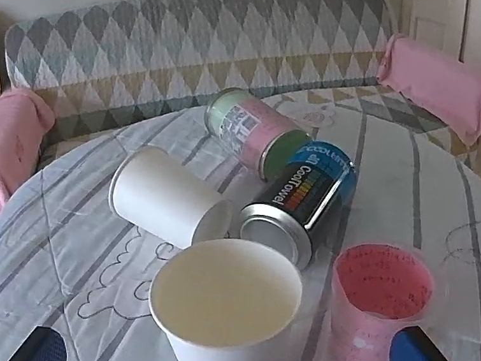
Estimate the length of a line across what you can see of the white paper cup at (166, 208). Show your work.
Real span ≈ 5.8 cm
Edges: (149, 231), (193, 174)
Span in the image = sqrt((193 - 149)^2 + (231 - 174)^2) = 72 px
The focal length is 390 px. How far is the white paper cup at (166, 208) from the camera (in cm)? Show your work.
Depth = focal length * real span / span in the image = 390 * 5.8 / 72 = 31.4 cm
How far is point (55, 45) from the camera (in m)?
1.186
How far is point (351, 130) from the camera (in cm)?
48.2
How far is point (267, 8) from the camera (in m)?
1.343
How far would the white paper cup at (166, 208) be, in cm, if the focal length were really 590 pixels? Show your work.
Depth = focal length * real span / span in the image = 590 * 5.8 / 72 = 47.5 cm
